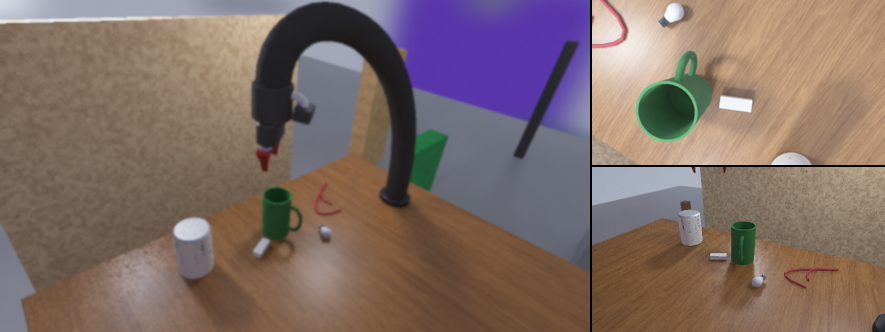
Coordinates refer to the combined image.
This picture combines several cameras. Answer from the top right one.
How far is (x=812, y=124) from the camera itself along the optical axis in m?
0.356

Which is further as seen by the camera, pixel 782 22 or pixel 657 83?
pixel 782 22

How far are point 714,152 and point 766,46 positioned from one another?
19.4cm

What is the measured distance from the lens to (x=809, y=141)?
35.9 cm

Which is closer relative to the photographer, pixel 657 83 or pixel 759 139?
pixel 657 83

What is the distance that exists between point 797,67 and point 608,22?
1.012ft

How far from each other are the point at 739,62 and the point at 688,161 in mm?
189

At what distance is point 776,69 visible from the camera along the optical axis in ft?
1.136

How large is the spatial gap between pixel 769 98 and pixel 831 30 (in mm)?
142

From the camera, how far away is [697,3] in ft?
1.105

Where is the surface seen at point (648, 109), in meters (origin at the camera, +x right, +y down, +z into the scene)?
(-0.112, 0.034, 0.271)

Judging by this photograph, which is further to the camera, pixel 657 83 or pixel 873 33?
pixel 873 33

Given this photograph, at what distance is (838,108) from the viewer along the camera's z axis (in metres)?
0.351

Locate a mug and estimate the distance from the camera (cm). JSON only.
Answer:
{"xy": [673, 104], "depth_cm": 35.3}

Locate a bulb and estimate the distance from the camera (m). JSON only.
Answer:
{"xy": [671, 14], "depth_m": 0.317}

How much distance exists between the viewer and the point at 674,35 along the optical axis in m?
0.344

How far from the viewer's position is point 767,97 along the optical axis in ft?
1.155

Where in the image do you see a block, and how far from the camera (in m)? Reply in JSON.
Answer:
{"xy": [736, 104], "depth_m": 0.342}

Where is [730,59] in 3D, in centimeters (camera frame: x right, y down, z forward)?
(-1.2, -3.6, 34.6)

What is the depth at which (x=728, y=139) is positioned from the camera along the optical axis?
36.2 cm
